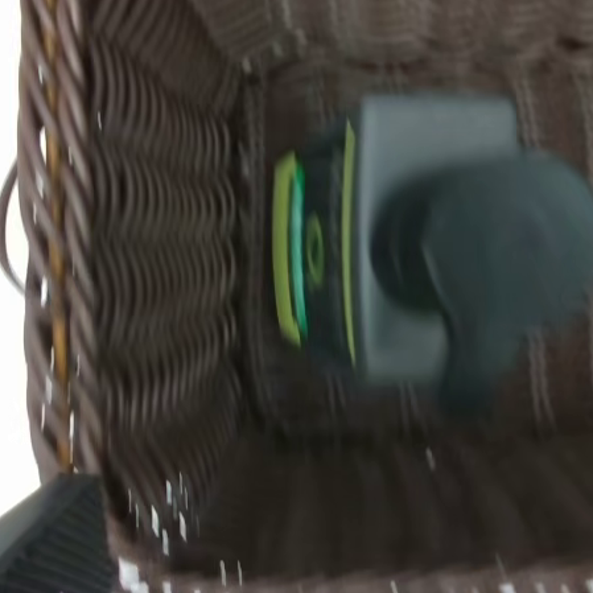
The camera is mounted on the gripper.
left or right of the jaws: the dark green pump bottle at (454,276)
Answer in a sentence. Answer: To reach the dark green pump bottle at (454,276), the hand has to go right.
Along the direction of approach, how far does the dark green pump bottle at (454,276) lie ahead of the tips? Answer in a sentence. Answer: In the gripper's forward direction, the gap from the tips to the dark green pump bottle at (454,276) measures 2.2 centimeters.
